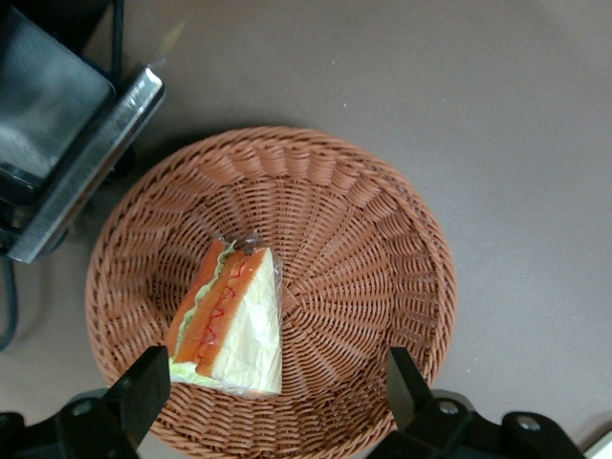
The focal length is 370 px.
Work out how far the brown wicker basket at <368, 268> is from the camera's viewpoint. 13.0 in
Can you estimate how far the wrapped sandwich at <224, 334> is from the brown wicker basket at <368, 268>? 5.8 in
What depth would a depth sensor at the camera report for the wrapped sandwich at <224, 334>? 9.2 in
